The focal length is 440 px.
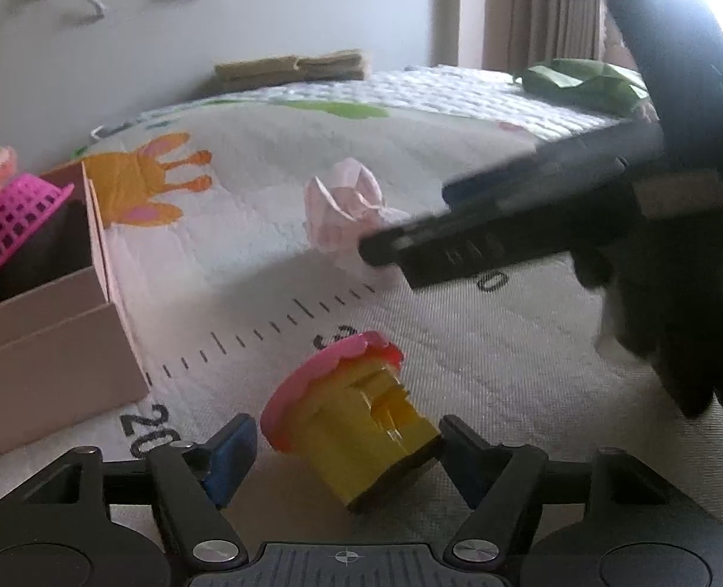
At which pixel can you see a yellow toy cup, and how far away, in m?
(365, 429), 0.117 m

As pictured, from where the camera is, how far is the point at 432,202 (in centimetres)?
35.2

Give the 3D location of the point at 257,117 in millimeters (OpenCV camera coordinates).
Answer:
(-121, -209, 485)

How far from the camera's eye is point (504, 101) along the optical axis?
2.983 ft

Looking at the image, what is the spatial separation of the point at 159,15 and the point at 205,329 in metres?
1.094

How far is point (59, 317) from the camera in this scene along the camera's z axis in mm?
145

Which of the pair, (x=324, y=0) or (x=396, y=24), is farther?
(x=396, y=24)

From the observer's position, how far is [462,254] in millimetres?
144

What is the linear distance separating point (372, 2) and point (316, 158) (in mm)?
1302

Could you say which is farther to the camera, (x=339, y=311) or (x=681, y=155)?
(x=339, y=311)

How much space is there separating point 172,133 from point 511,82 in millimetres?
1185

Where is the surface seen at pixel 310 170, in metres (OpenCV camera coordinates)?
(-0.046, -0.115, 0.398)

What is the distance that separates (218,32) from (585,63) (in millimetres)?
1100

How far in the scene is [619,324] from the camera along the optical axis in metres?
0.163

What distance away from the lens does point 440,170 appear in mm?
403

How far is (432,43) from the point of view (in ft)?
5.371

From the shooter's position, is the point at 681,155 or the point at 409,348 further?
the point at 409,348

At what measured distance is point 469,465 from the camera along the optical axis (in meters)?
0.104
